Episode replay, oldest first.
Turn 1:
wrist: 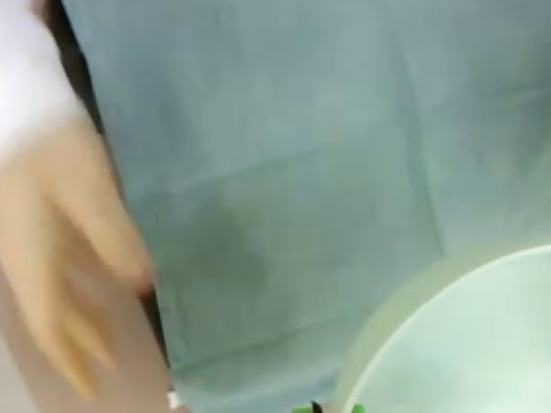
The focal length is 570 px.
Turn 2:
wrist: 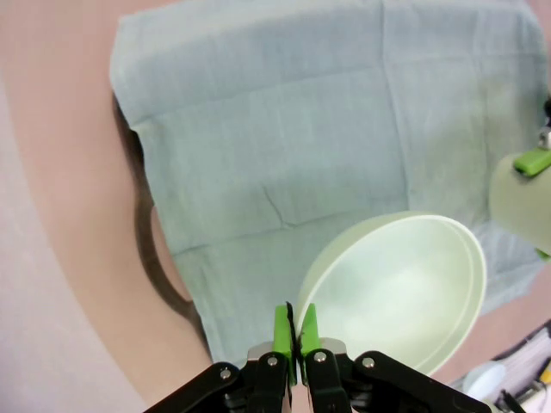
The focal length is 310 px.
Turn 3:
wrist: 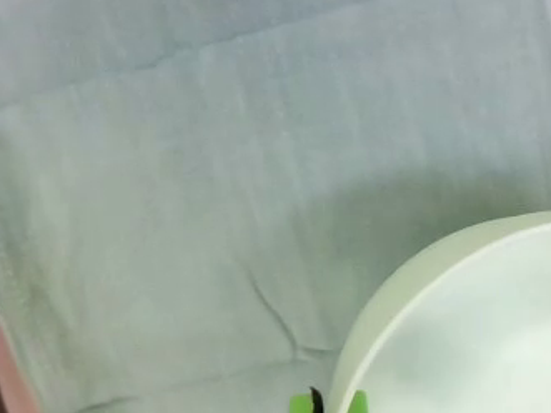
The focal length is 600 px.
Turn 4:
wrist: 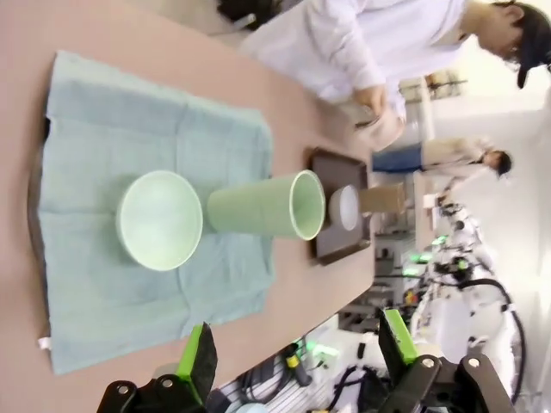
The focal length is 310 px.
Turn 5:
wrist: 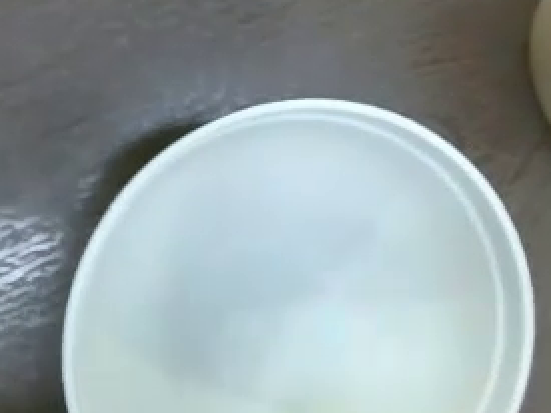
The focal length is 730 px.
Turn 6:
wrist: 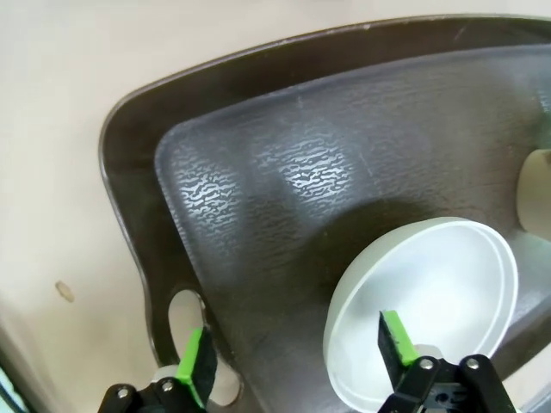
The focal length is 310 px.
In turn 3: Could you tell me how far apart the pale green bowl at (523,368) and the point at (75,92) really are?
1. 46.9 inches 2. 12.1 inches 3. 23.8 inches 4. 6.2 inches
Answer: 4
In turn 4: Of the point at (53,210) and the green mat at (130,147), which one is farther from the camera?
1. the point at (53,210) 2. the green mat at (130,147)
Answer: 2
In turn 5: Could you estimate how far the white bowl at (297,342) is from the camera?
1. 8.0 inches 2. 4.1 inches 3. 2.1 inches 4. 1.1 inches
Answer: 1
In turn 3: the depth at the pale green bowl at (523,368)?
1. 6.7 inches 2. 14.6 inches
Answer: 1
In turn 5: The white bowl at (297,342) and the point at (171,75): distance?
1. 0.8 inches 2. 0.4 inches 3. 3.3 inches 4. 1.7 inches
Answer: 3
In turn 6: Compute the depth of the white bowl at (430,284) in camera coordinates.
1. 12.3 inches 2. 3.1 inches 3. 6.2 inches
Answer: 3
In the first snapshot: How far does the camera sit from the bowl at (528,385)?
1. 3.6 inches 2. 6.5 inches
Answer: 2
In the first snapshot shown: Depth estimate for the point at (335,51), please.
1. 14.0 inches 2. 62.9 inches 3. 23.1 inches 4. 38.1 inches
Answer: 1
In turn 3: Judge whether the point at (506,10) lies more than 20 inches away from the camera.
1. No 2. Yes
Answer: 1
